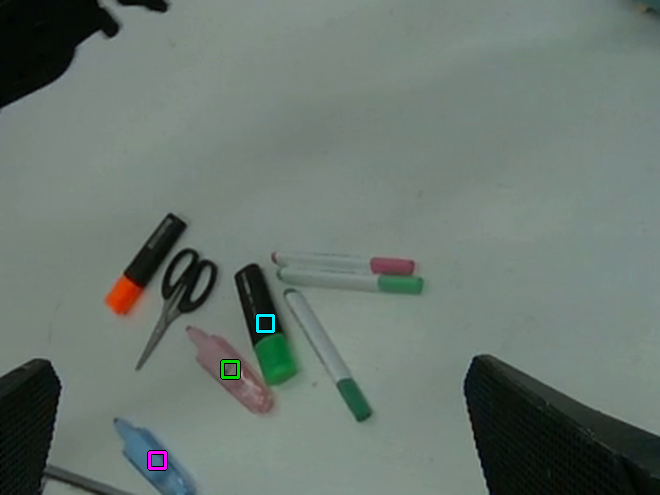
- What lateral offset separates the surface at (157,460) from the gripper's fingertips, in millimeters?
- left by 87 millimeters
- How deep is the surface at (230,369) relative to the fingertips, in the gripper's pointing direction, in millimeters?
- 211 millimeters
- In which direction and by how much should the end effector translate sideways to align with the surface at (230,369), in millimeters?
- left by 29 millimeters
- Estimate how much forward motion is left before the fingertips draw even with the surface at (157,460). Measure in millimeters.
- 159 millimeters
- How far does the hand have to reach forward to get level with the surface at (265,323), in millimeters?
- 234 millimeters
